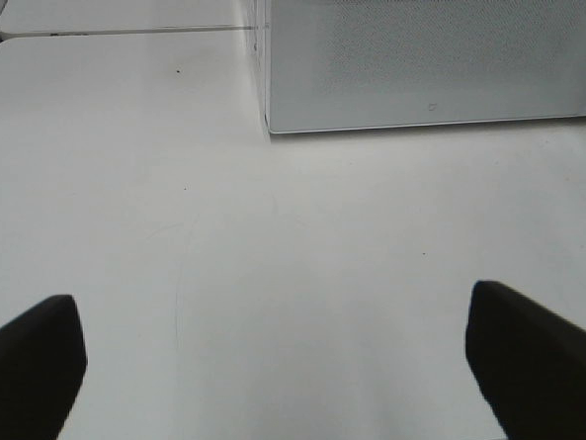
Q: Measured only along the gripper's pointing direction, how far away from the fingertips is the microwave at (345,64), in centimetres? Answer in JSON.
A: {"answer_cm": 41.3}
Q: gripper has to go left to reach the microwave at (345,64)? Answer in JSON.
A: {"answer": false}
